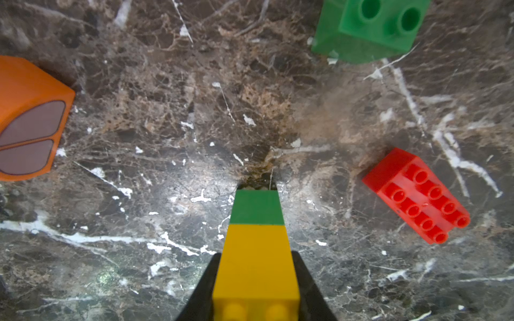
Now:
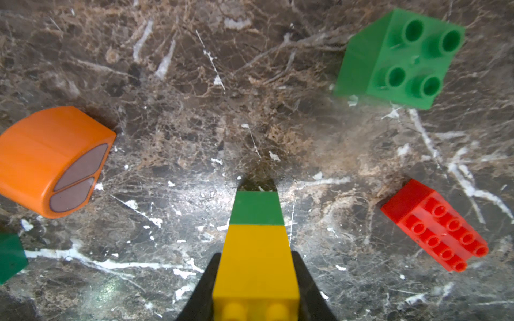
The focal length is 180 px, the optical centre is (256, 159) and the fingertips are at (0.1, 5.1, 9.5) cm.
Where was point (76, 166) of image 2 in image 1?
[24, 122]
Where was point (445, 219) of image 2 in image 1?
[427, 186]
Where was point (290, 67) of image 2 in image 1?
[264, 17]
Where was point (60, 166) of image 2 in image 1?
[0, 118]
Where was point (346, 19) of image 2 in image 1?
out of view
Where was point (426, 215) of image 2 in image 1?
[407, 182]
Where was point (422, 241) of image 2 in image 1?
[402, 211]
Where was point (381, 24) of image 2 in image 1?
out of view
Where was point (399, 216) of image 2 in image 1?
[379, 185]
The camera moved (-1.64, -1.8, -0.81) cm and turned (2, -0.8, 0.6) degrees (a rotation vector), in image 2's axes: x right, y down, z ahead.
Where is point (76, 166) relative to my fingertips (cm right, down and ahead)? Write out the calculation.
Same point in image 1: (24, 122)
Lens distortion: small
Without the rotation = (24, 122) rotated by (-2, 0.8, -0.6) degrees = (32, 131)
Parallax in x = 32 - 76 = -44 px
Pixels from centre = 32 - 256 = -224 px
Depth = (focal length · move right - pixels from centre · move ahead) / parallax = (180 · (-1.64) - (-224) · (-0.81)) / (-44) = (-295.2 - 181.44) / (-44) = -476.64 / (-44) = 10.8 cm
Right of the camera = (x - centre x) · depth / focal length = (76 - 256) · 10.8 / 180 = -10.8 cm
Down from the camera = (y - centre y) · depth / focal length = (166 - 159) · 10.8 / 180 = 0.4 cm
Offset = (right, down, depth) - fingertips = (-10.8, 0.4, 10.8) - (0.1, 5.1, 9.5) = (-10.9, -4.7, 1.3) cm
If I closed now, would that point be between the fingertips? no
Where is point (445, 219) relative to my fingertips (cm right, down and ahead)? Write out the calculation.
Same point in image 1: (427, 186)
Lens distortion: small, but non-square pixels can throw off triangulation
Depth ≈ 12.2 cm
Right of the camera ≈ 12.9 cm
Down from the camera ≈ 3.8 cm
Offset = (right, down, depth) - fingertips = (12.9, 3.8, 12.2) - (0.1, 5.1, 9.5) = (12.8, -1.3, 2.7) cm
If I closed now, would that point be between the fingertips? no
